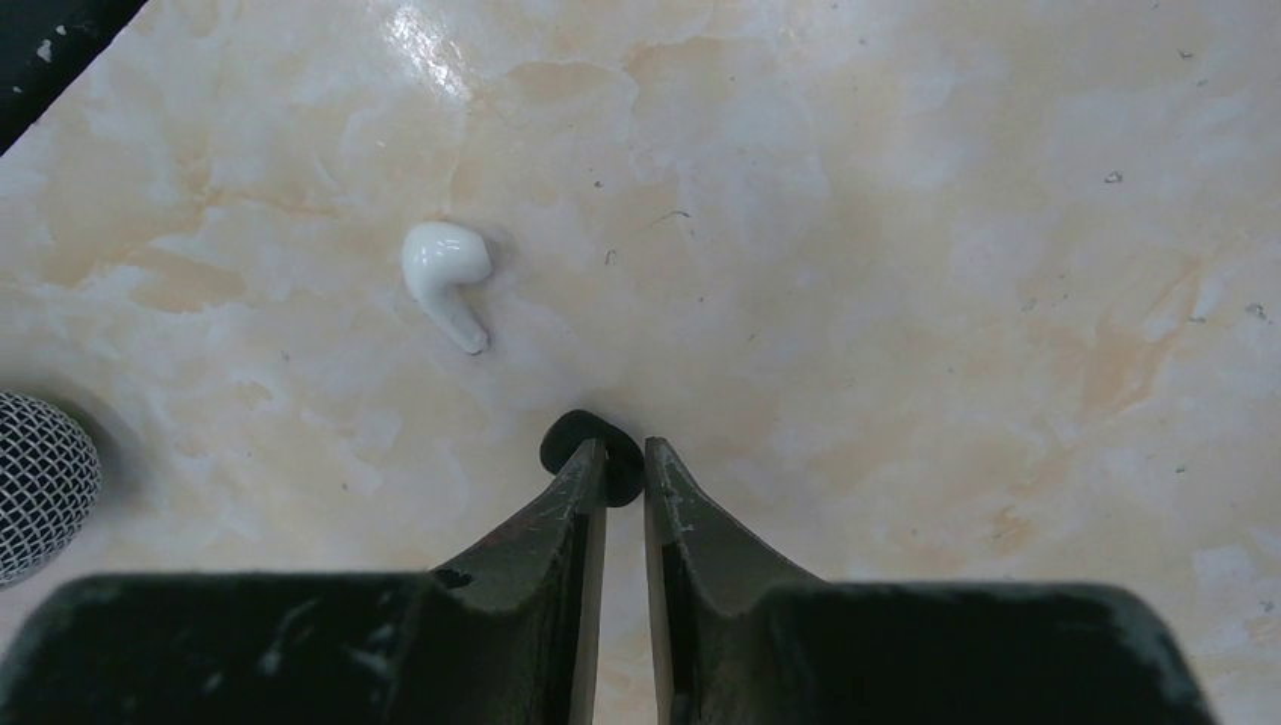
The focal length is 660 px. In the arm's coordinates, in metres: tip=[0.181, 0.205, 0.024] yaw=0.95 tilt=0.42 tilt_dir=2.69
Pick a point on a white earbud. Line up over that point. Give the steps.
White earbud: at (441, 252)
Going straight down, the gripper lands at: (628, 424)
Error right in the picture ~ -0.038 m
Error up in the picture ~ 0.046 m
Picture right, in the arm's axes = (cos(yaw), sin(yaw)) = (cos(0.95), sin(0.95)) = (0.582, 0.813)
Picture up, in the arm's axes = (-sin(yaw), cos(yaw)) = (-0.813, 0.582)
Move = error right * picture right + error up * picture up = -0.038 * (0.582, 0.813) + 0.046 * (-0.813, 0.582) = (-0.060, -0.004) m
New position = tip + move = (0.181, 0.205) + (-0.060, -0.004) = (0.121, 0.201) m
Length of the move = sqrt((-0.060)**2 + (-0.004)**2) = 0.060 m
Lined up to begin with (within 0.02 m)? 0.060 >= 0.02, so no
